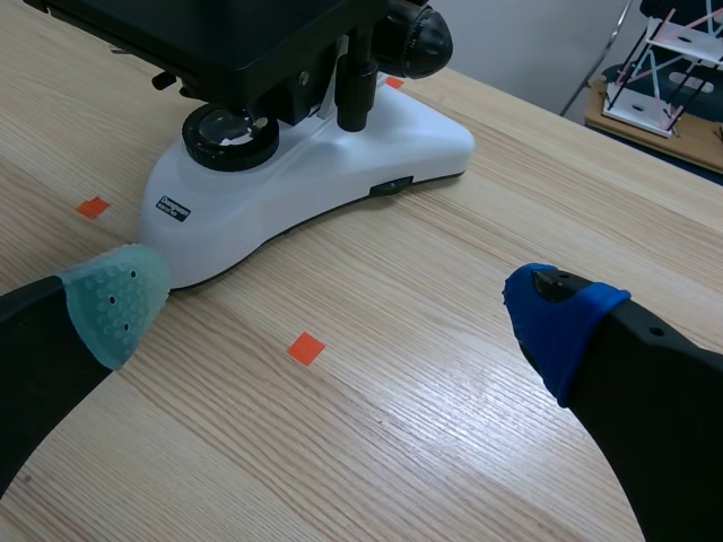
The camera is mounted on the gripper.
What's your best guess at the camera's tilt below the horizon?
around 56 degrees
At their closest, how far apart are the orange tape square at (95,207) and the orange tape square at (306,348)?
around 0.196 m
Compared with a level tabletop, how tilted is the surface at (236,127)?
around 4 degrees
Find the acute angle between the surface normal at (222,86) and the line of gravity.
around 81 degrees
